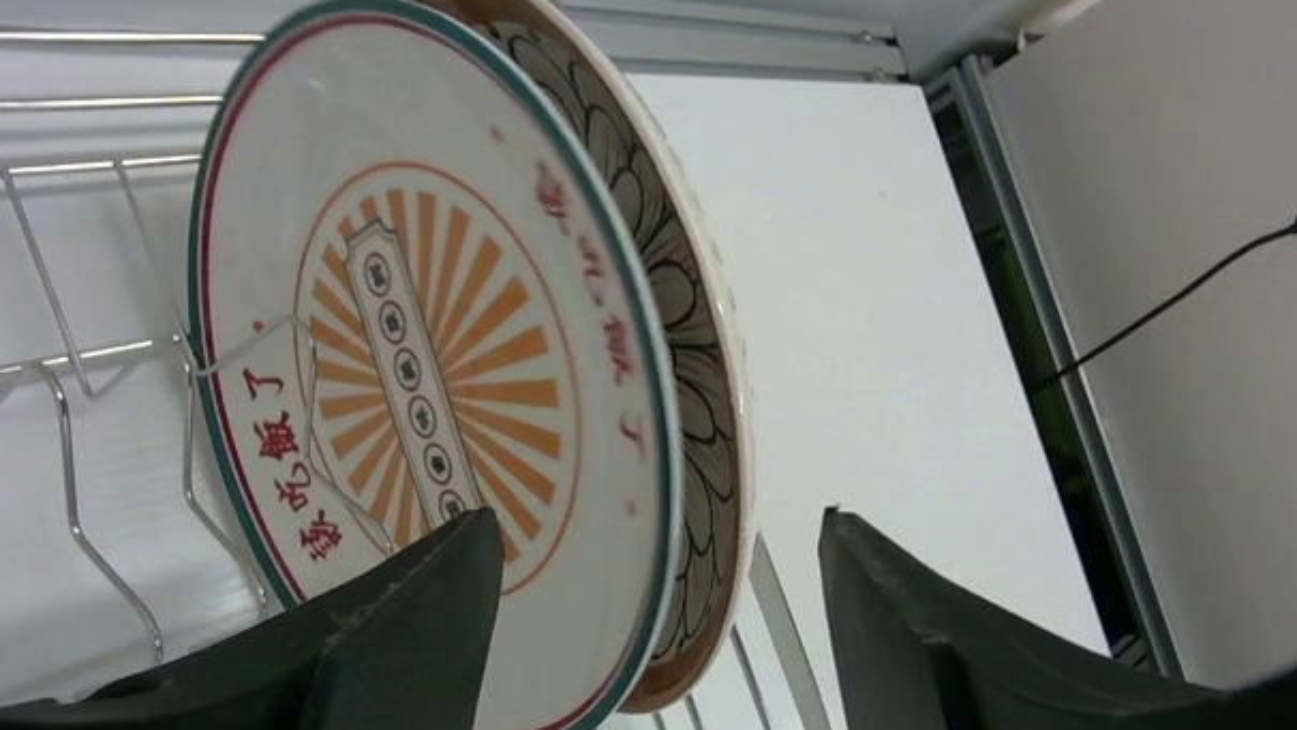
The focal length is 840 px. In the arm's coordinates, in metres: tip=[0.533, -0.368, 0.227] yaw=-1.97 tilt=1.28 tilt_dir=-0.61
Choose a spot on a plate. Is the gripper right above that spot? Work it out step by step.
Plate: pixel (401, 204)
Going straight down, the gripper lands at: (352, 630)
Gap right in the image ≈ -0.034 m (measured in the arm's xy plane; from this camera angle, the point appears right of the landing spot)
Gap up in the image ≈ 0.091 m
Image right, in the arm's axes = (cos(yaw), sin(yaw)) = (cos(-1.97), sin(-1.97)) = (-0.389, -0.921)
Image up, in the arm's axes = (-sin(yaw), cos(yaw)) = (0.921, -0.389)
Move = gap right · image right + gap up · image up = -0.034 · (-0.389, -0.921) + 0.091 · (0.921, -0.389) = (0.097, -0.004) m
Target = tip + move = (0.533, -0.368) + (0.097, -0.004) = (0.630, -0.372) m
Length of the move = √(0.097² + (-0.004)²) = 0.097 m
Lined up (within 0.02 m)? 0.097 ≥ 0.02, so no
